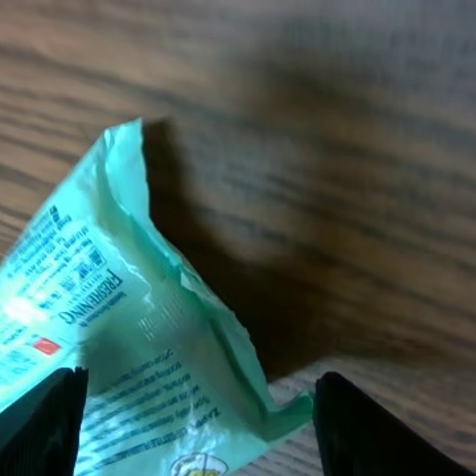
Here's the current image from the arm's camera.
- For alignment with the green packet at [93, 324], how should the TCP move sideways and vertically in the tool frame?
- Left: 0.025 meters and up: 0.012 meters
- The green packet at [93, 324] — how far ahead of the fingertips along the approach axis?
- Around 0.009 meters
